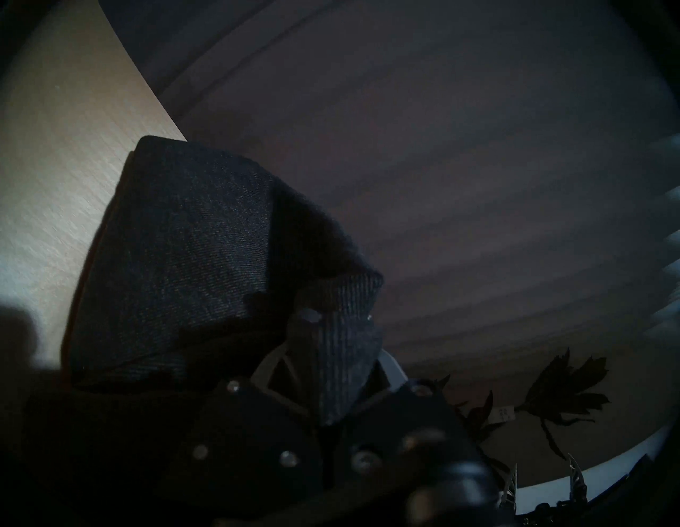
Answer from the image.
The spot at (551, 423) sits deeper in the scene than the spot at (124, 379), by 88 centimetres.
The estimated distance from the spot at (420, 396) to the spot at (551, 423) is 153 centimetres.
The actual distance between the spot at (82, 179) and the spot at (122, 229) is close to 5 centimetres.
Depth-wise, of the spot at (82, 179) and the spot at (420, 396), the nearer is the spot at (420, 396).
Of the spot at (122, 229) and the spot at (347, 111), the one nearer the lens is the spot at (122, 229).
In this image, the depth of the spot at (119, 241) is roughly 13 centimetres.
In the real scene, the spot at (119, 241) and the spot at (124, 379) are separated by 8 centimetres, point to point.
